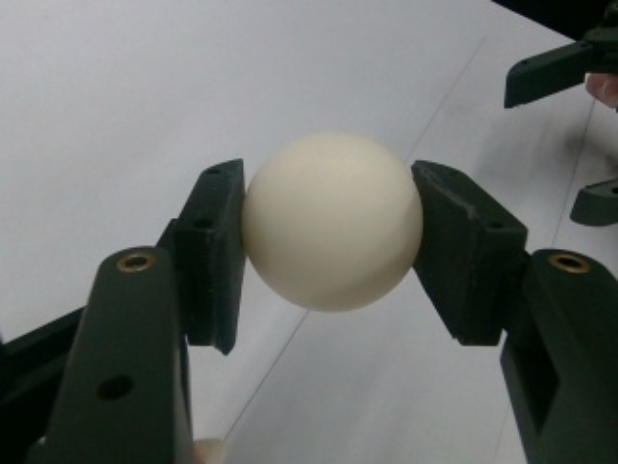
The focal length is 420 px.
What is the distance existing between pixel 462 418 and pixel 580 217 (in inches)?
3.89

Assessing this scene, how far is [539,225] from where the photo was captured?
0.783 ft

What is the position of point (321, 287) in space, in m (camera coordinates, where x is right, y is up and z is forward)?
(0.003, -0.012, 0.092)

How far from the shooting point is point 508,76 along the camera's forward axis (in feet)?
0.703

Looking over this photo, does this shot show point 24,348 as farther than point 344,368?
No

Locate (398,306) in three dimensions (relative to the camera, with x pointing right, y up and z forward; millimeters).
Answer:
(41, -34, 192)

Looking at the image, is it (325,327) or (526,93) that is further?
(526,93)

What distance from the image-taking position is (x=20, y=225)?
0.172 metres

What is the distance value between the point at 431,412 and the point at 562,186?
17.3cm

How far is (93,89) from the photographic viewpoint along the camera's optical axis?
0.722ft

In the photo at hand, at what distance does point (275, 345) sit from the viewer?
0.170 m

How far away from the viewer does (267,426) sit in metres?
0.153

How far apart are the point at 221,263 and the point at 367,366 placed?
11.4cm

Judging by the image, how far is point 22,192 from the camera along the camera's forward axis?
0.181 meters

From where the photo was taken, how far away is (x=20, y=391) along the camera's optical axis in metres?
0.061

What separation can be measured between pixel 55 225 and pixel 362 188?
147mm

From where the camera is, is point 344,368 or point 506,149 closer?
point 344,368

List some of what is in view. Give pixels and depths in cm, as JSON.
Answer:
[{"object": "cream ball", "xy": [333, 221], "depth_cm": 8.9}]
